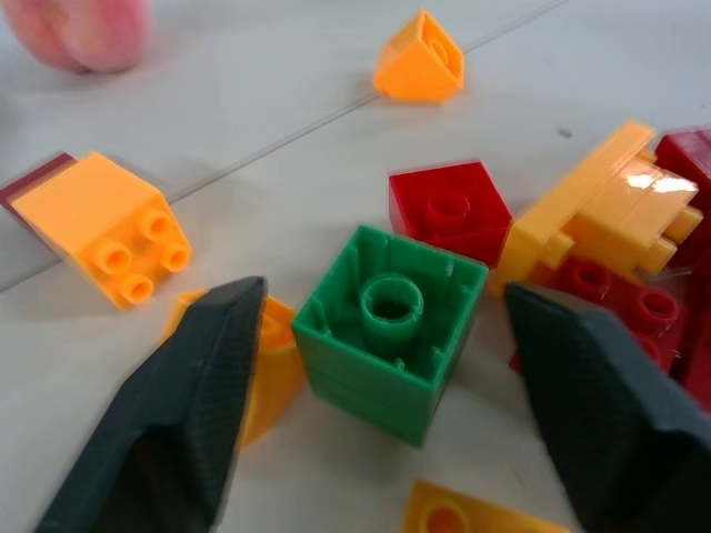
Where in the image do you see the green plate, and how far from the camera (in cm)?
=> Green plate not found
Is the spot at column 561, row 220 nearer the camera than the spot at column 137, row 38 is?
=> Yes
For this image, determine the depth of the green block. Use cm. Leave out the unit.
=> 10.2
